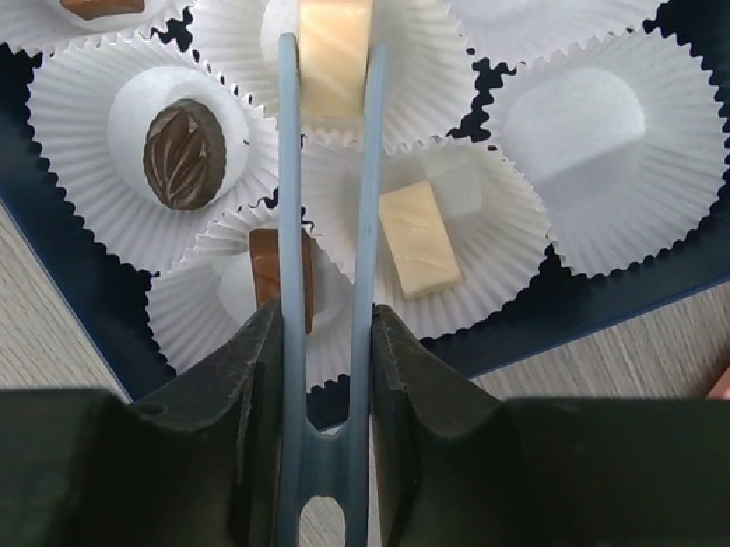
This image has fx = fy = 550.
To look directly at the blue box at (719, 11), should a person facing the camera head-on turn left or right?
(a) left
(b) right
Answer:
(a) left
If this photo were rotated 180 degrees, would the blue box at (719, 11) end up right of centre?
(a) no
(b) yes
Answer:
(a) no
